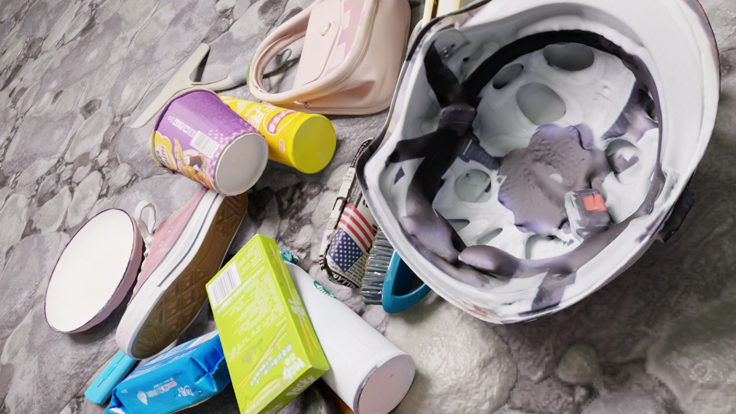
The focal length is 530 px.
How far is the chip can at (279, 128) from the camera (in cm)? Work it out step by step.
Edges: (222, 101), (331, 124)
Physical span across the line of sight ≈ 14.7 cm
Span in pixels = √((331 - 222)² + (124 - 101)²) = 111 px
Depth = focal length · physical span / span in pixels = 530 · 14.7 / 111 = 70.2 cm
